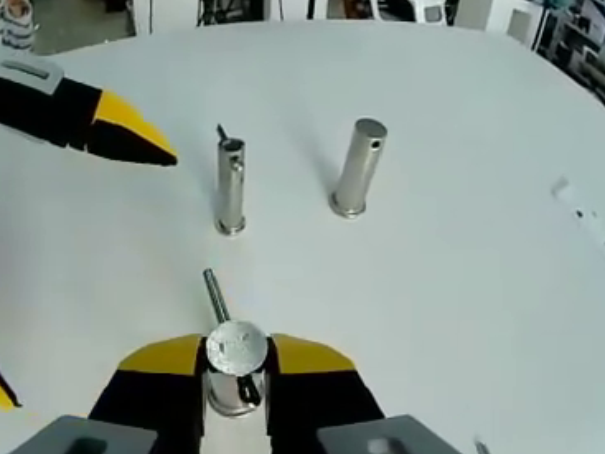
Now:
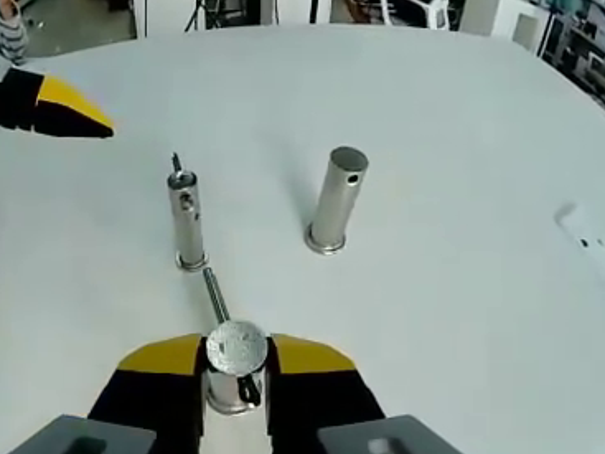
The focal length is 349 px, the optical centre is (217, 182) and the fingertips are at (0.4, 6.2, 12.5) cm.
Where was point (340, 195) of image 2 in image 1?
[363, 160]
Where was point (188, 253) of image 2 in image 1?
[230, 215]
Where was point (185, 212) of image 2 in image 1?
[234, 172]
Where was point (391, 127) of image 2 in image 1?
[398, 110]
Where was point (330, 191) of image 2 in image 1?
[354, 156]
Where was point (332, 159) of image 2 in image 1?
[356, 128]
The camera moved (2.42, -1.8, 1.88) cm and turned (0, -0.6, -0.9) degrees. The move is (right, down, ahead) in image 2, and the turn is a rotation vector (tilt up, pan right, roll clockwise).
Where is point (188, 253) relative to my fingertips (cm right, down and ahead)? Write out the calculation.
Same point in image 1: (230, 215)
Lens distortion: small
With the camera's turn undone = (230, 215) rotated by (0, 0.6, 0.9) degrees = (233, 215)
Disparity in x = 233 - 188 = 45 px
Pixels from centre = 233 - 217 = 16 px
Depth = (focal length · move right - pixels from centre · move ahead) / disparity = (349 · 2.42 - 16 · 1.88) / 45 = (844.58 - 30.08) / 45 = 814.5 / 45 = 18.1 cm
Right of the camera = (x - centre x) · depth / focal length = (188 - 217) · 18.1 / 349 = -1.5 cm
Down from the camera = (y - centre y) · depth / focal length = (253 - 182) · 18.1 / 349 = 3.7 cm
Offset = (right, down, depth) - fingertips = (-1.5, 3.7, 18.1) - (0.4, 6.2, 12.5) = (-1.9, -2.5, 5.6) cm
Would closing now pinch that exact spot? no
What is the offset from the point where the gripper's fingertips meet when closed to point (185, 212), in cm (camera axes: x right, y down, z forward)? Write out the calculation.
Same point in image 1: (234, 172)
Lens distortion: small
With the camera's turn undone = (234, 172) rotated by (0, 0.6, 0.9) degrees = (238, 172)
Disparity in x = 238 - 185 = 53 px
Pixels from centre = 238 - 217 = 21 px
Depth = (focal length · move right - pixels from centre · move ahead) / disparity = (349 · 2.42 - 21 · 1.88) / 53 = (844.58 - 39.48) / 53 = 805.1 / 53 = 15.2 cm
Right of the camera = (x - centre x) · depth / focal length = (185 - 217) · 15.2 / 349 = -1.4 cm
Down from the camera = (y - centre y) · depth / focal length = (212 - 182) · 15.2 / 349 = 1.3 cm
Offset = (right, down, depth) - fingertips = (-1.4, 1.3, 15.2) - (0.4, 6.2, 12.5) = (-1.8, -4.9, 2.7) cm
Would closing now pinch that exact spot? no
